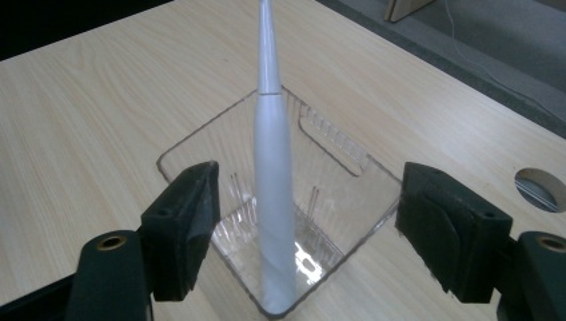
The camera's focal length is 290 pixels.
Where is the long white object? The long white object is in front of or over the clear tray, between the two dark gripper fingers.
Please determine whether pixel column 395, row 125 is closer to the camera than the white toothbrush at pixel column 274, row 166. no
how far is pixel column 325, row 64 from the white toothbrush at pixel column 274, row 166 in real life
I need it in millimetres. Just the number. 254
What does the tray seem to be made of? Clear plastic
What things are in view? A slim white tapered object, a clear ribbed tray, a light wood-look table with a round hole, two dark gripper fingers, and a grey floor with a thin cable are in view.
